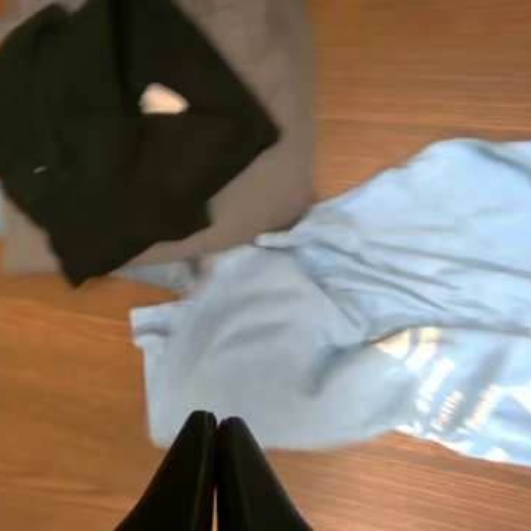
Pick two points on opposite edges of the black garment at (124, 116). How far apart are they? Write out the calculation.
True size ≈ 19.6 cm
Endpoints: (12, 199), (216, 50)
Size in the image = √((216 - 12)² + (199 - 50)²) = 253 px
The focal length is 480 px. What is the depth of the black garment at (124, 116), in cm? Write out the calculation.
Distance = focal length · true size / size in the image = 480 · 19.6 / 253 = 37.2 cm
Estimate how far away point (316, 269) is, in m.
0.432
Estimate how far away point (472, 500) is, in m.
0.393
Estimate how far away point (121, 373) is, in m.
0.458
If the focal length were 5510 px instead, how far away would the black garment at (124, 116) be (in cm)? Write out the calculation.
Distance = focal length · true size / size in the image = 5510 · 19.6 / 253 = 426.9 cm
